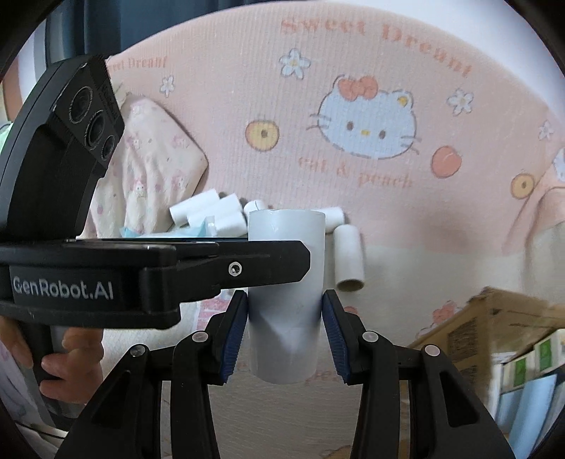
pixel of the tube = (286, 323)
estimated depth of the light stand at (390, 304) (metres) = light stand not visible
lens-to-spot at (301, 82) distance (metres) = 0.29
